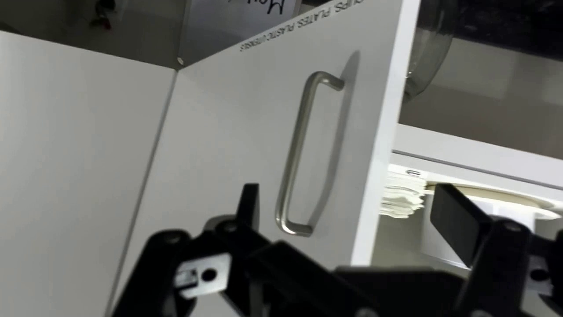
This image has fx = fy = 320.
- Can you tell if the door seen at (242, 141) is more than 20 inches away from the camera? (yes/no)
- no
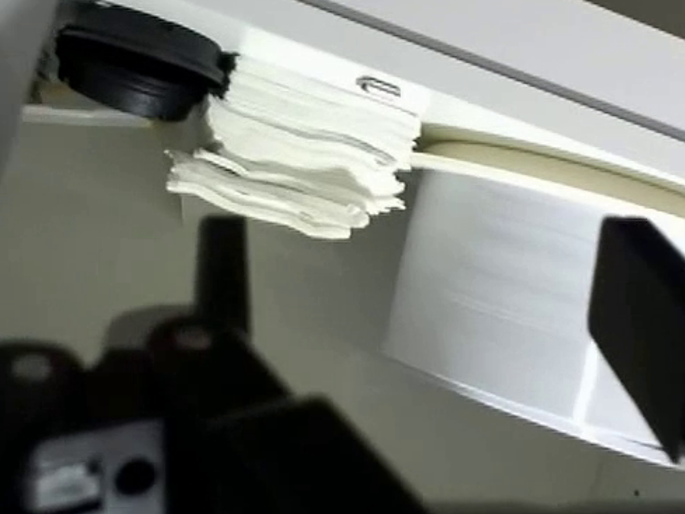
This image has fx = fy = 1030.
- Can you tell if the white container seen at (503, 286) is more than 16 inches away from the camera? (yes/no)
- yes
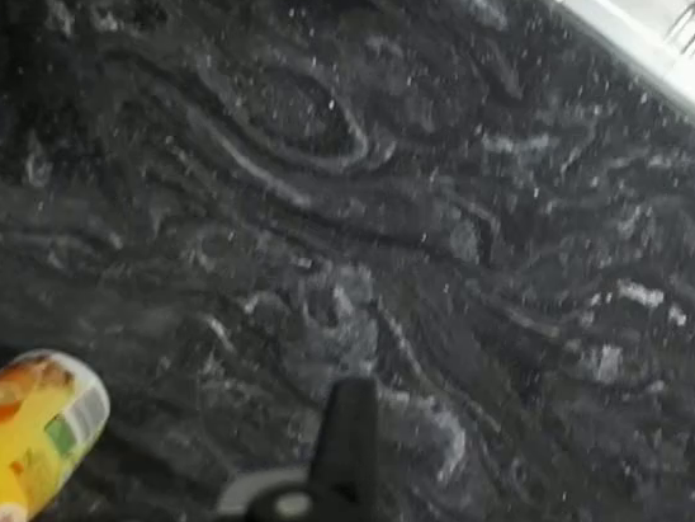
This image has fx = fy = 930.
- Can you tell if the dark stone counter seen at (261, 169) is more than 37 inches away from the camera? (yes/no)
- no
